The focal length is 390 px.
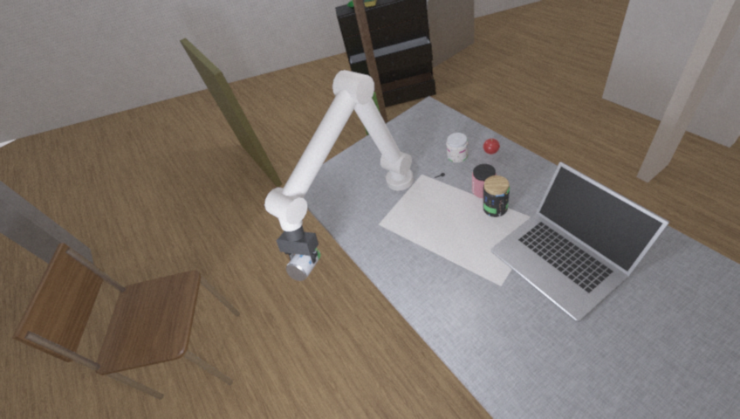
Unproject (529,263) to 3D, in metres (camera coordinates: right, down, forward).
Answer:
(0.509, 0.171, 1.250)

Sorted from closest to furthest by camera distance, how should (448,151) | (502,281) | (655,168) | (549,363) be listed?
(549,363), (502,281), (448,151), (655,168)

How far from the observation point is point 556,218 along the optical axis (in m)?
1.306

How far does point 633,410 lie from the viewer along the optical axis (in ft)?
3.144

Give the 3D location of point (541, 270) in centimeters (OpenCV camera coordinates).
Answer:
(53.8, 19.0, 122.7)

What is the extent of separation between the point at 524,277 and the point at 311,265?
2.212 feet

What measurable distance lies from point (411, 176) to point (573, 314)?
2.463 feet

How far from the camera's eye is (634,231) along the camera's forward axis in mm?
1112

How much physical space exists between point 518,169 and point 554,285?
513mm

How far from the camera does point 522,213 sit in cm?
139.2

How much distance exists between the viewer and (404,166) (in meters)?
1.503

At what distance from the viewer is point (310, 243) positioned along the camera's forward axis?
1.205 m

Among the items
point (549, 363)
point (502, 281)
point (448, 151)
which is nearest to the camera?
point (549, 363)

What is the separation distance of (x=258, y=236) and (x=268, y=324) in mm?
660

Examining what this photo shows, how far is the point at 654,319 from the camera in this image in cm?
108.0

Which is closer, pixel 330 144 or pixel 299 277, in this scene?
pixel 330 144

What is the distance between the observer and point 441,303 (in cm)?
123.7

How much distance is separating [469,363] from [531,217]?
1.816ft

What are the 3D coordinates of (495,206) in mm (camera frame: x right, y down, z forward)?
(433, -11, 1353)

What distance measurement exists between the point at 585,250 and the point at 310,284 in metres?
1.506

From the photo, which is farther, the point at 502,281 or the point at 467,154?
the point at 467,154

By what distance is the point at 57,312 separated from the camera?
156.2 cm
